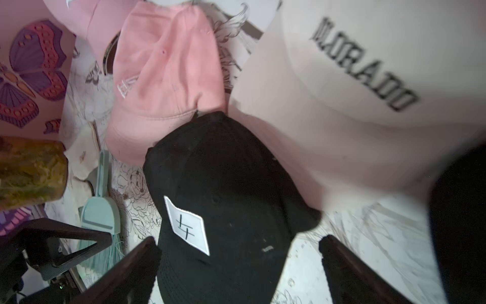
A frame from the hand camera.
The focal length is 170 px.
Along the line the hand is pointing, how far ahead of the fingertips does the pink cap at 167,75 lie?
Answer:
14.5 cm
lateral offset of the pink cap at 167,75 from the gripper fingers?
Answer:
8.2 cm to the left
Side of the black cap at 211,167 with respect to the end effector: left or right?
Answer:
left
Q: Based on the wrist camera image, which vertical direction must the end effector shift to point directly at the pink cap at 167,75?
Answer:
up
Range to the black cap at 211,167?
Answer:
13.9 cm
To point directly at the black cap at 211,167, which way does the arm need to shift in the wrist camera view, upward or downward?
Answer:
up
